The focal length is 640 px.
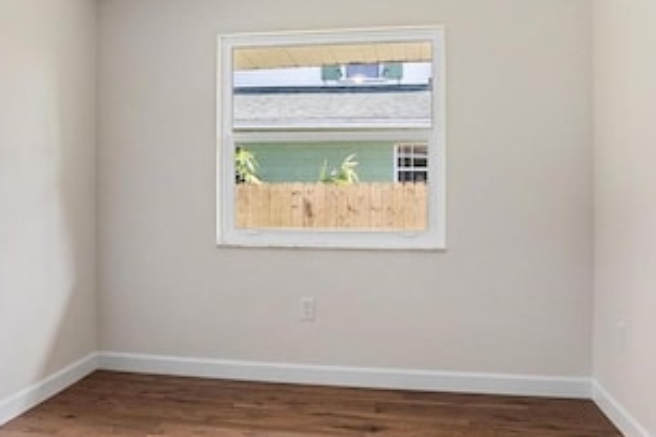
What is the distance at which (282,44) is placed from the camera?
3.77 m

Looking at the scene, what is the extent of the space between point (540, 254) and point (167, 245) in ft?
7.08

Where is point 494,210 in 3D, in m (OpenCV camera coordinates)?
(0.91, -0.05, 3.63)

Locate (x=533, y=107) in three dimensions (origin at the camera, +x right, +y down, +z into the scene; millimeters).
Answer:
(1117, -615, 3582)

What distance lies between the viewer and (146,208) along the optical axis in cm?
388

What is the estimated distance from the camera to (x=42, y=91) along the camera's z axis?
3298 mm

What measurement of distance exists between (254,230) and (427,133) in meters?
1.17

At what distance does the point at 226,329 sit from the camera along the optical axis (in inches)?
151

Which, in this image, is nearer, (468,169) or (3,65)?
(3,65)

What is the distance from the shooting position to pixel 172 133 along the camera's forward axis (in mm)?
3834

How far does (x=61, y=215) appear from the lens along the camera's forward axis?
353 centimetres

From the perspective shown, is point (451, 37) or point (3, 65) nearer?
point (3, 65)

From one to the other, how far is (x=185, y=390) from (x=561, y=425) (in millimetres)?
1975

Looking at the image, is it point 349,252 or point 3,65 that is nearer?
point 3,65

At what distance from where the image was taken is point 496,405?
346 centimetres

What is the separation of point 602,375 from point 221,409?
6.51ft

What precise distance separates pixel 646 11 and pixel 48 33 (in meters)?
2.90

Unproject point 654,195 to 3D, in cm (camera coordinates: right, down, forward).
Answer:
(134, -10, 274)

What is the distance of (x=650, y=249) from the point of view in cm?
280

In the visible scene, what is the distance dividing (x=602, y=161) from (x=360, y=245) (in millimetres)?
1358

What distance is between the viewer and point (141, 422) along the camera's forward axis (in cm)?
308
